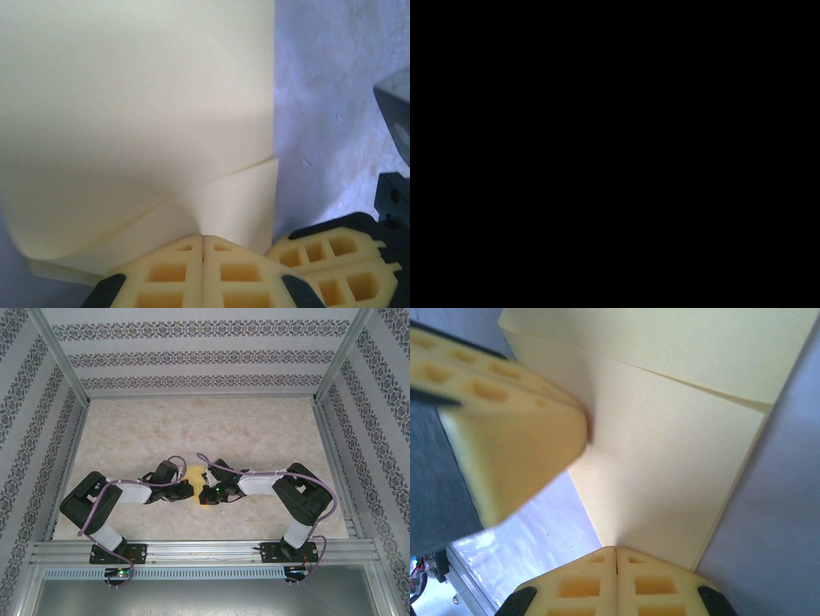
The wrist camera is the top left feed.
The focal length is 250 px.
how far to strafe and how far to raise or lower to aim at the sheet at 128,115
Reply in plain English. Centering the claw on the sheet at 128,115 means moving it 0.021 meters to the left and 0.051 meters up.
Please report the distance between the lens and the sheet at 128,115. Reply in plain English. The camera's distance to the sheet at 128,115 comes out to 0.069 meters.
